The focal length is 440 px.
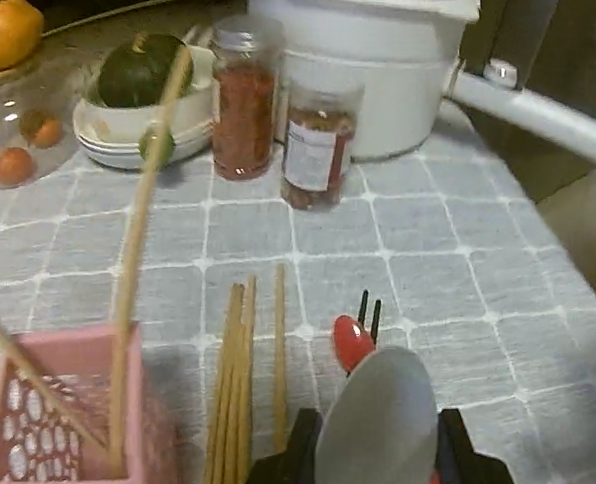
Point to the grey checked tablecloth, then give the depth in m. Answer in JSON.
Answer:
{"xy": [468, 293], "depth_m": 0.325}

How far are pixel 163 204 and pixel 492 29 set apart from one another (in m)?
0.47

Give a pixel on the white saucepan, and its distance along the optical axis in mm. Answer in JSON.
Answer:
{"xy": [368, 73], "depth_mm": 354}

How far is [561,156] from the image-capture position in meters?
0.84

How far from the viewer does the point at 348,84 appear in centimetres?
31.6

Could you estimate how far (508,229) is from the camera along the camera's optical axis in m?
0.38

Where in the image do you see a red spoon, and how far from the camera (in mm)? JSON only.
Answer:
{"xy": [352, 341], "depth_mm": 272}

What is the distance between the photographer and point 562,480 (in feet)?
0.70

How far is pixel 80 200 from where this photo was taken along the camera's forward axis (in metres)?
0.38

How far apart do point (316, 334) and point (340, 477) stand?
0.20 meters

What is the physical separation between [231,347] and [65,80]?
0.41 meters

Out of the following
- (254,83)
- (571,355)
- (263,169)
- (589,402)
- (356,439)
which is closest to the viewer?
(356,439)

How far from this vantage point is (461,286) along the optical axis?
1.084 feet

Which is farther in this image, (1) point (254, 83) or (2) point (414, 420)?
(1) point (254, 83)

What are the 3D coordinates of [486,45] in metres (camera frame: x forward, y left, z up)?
(0.521, -0.241, 0.281)

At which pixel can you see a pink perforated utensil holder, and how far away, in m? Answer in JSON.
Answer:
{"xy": [65, 432], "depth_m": 0.203}

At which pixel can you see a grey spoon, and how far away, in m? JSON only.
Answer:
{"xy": [375, 478], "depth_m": 0.096}

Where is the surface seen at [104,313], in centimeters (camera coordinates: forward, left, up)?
(29.8, 14.4, -4.6)

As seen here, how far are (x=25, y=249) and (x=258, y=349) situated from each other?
9.26 inches

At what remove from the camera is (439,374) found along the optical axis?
10.83 inches

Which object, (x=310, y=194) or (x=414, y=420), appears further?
(x=310, y=194)

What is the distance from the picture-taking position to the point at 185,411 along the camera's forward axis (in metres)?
0.25
